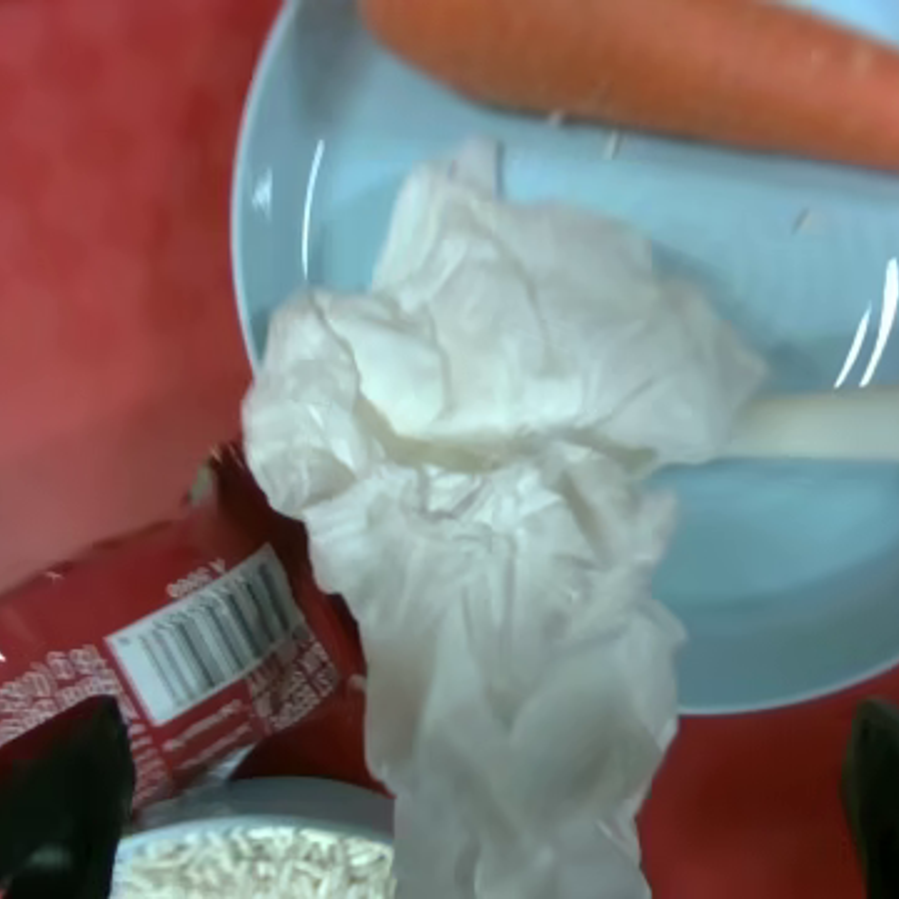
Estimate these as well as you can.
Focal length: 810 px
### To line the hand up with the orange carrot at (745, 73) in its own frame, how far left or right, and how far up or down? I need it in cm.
It's 4.9cm right and 6.9cm up.

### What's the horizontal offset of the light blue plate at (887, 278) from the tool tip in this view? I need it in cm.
Estimate: 9.0cm right.

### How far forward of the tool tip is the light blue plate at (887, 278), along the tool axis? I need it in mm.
Roughly 111mm ahead of the tips.

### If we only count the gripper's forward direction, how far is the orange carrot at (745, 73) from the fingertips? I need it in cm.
The orange carrot at (745, 73) is 10.1cm ahead.

